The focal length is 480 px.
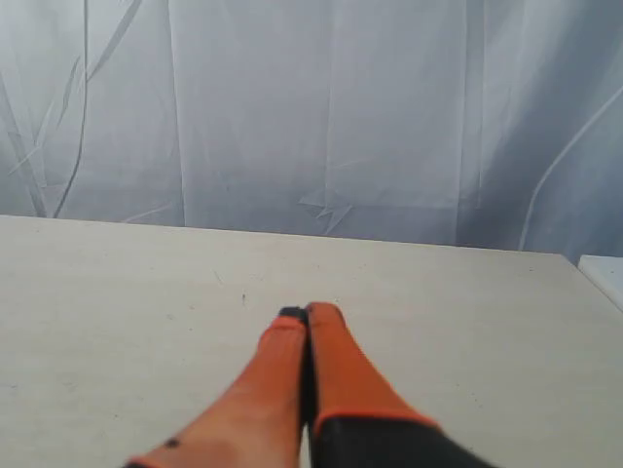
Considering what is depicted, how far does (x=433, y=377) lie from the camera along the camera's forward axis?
433 mm

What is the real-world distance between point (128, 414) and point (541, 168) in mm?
690

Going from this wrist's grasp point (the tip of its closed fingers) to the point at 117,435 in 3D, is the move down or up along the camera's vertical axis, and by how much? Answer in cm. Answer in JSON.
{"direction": "down", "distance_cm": 13.1}

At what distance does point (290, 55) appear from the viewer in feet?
2.403

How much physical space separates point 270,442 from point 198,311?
465 mm

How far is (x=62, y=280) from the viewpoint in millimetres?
550

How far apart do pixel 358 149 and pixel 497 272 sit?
28.9cm

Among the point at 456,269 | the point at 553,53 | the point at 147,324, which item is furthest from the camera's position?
the point at 553,53

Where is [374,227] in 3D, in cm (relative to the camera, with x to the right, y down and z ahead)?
(11.0, 2.3, 82.8)

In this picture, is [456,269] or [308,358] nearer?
[308,358]

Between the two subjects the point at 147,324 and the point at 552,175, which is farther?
the point at 552,175

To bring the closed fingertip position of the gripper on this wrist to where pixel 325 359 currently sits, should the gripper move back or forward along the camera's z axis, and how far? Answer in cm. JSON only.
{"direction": "back", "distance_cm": 3.1}

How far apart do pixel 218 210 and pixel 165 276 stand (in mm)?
273

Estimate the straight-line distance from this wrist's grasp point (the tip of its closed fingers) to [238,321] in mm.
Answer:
391

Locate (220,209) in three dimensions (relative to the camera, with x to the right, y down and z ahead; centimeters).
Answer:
(-15.6, -0.9, 83.0)

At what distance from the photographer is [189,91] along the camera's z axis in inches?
30.04

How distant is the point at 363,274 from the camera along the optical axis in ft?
1.972

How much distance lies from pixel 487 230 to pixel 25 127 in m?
0.790

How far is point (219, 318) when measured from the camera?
0.498 meters

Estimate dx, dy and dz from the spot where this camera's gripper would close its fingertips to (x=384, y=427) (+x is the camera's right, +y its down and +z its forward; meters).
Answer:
(0.011, -0.002, -0.052)

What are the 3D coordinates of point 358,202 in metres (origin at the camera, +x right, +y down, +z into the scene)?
(0.082, -0.020, 0.813)

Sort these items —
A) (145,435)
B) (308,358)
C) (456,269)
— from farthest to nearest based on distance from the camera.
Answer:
(456,269) > (145,435) > (308,358)

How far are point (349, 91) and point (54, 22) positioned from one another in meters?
0.464

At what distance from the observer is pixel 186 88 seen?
0.761 metres

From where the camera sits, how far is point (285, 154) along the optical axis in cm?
79.0

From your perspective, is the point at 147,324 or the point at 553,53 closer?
the point at 147,324

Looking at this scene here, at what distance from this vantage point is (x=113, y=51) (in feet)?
2.457
